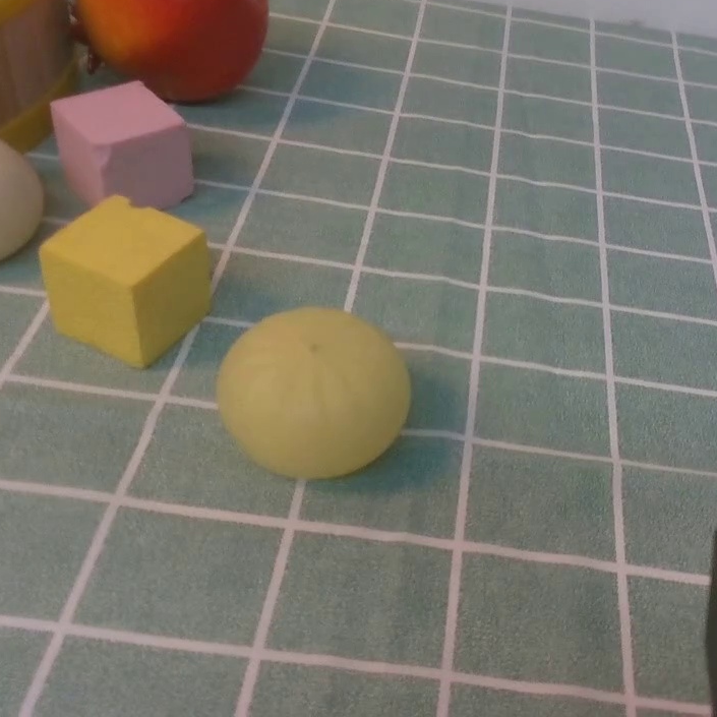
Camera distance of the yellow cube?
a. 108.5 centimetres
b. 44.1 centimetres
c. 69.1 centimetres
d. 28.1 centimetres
d
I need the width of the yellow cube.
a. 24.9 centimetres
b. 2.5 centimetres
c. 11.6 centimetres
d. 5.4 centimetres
d
